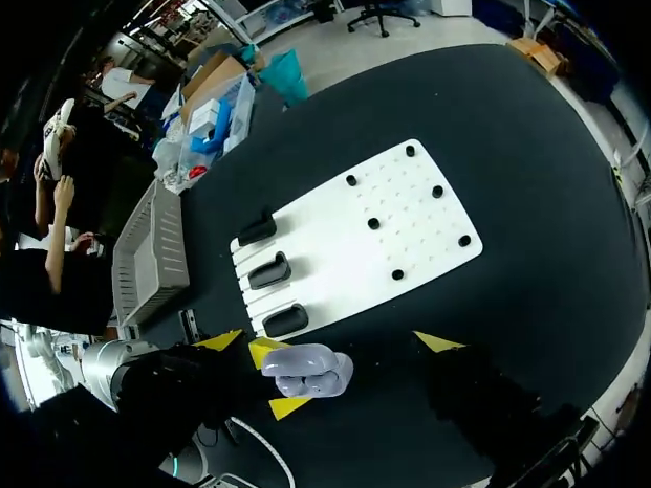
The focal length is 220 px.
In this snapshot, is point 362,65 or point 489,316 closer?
point 489,316

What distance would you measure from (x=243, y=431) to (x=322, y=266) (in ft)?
1.109

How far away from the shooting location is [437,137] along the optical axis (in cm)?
23.4

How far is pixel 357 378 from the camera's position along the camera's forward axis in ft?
0.731

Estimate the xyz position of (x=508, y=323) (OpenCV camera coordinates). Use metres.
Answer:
(0.203, 0.085, 0.170)

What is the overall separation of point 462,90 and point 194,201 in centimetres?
52.5

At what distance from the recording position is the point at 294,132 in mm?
319

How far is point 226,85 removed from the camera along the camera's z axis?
522 mm

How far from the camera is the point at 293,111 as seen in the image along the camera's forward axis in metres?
0.331

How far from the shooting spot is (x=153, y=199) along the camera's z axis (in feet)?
1.081

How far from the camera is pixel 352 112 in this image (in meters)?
0.286

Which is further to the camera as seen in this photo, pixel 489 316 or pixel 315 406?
pixel 315 406

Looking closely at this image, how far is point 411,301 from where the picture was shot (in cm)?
21.8

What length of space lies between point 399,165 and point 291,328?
0.728ft

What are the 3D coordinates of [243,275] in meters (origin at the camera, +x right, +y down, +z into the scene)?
(-0.116, 0.045, 0.296)

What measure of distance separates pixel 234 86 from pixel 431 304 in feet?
2.503

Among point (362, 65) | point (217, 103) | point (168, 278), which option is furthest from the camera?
point (362, 65)

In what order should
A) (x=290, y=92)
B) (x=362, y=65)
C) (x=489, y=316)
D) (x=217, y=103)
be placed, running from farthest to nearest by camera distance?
(x=362, y=65)
(x=290, y=92)
(x=217, y=103)
(x=489, y=316)

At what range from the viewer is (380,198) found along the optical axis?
0.242 m

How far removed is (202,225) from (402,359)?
385 mm

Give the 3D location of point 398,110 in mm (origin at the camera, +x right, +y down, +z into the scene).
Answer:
(102, -191, 260)

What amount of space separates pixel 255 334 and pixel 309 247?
14.7cm

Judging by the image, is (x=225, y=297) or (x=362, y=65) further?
(x=362, y=65)
